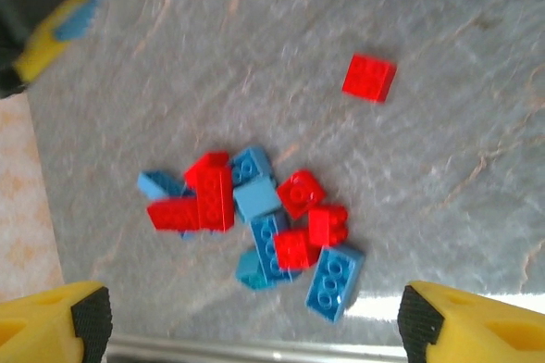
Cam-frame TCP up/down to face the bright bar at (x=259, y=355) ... Down.
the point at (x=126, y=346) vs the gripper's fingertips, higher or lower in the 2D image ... Lower.
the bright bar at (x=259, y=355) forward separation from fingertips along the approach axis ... 19.6 centimeters.
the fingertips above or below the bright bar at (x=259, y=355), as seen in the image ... Above.
